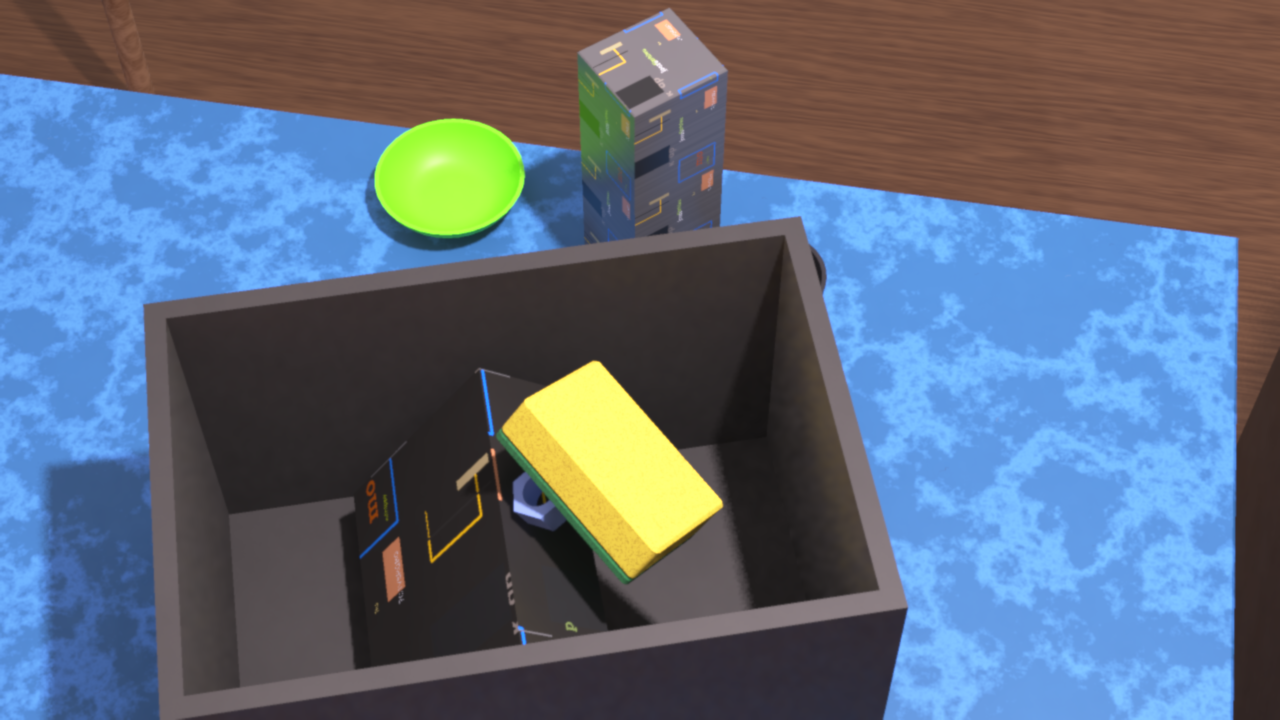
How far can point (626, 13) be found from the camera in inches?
99.03

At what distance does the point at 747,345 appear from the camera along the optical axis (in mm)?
1282

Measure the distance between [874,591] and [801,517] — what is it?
217 mm

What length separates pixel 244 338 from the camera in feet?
3.902

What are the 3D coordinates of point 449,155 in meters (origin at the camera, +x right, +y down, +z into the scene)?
(-0.139, -0.149, 1.506)

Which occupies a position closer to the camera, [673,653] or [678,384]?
[673,653]

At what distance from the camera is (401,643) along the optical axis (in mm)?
1215

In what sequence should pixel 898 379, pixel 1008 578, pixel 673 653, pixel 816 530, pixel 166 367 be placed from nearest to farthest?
pixel 673 653
pixel 166 367
pixel 816 530
pixel 1008 578
pixel 898 379

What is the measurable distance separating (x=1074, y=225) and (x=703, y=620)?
55.9cm

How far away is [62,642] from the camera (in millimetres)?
1291

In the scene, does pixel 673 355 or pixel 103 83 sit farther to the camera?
pixel 103 83

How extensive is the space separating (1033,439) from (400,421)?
1.382 feet

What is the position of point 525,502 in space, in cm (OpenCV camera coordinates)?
(-6.4, 8.0, 115.5)

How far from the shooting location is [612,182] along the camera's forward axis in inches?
53.66

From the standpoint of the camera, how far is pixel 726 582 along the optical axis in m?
1.311

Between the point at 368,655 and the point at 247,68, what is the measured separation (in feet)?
4.364

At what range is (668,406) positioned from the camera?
1.323m

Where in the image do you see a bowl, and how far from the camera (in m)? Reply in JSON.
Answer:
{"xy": [449, 178], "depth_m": 1.500}
